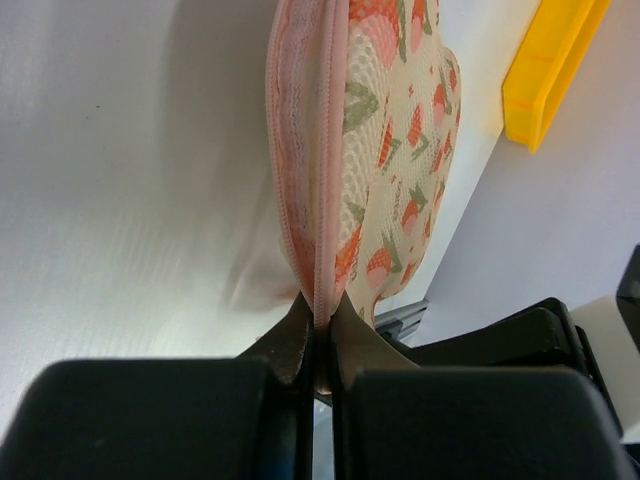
Input: How far is the bag near (x=395, y=140) from me, looking through this camera? Report lengths in centimeters.
Output: 17.0 cm
